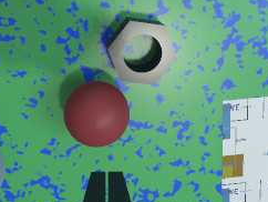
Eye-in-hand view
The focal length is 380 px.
How far is the surface at (30, 158) from where the picture was taken, in centimetres? Roughly is fine.

Around 28 centimetres.

How far is the nut at (146, 69) from where the picture was taken, in centimetres? Roughly is fine.

Around 25 centimetres.

How far is the ball at (97, 113) from where the picture was taken, in centimetres? Roughly is fine.

Around 23 centimetres.

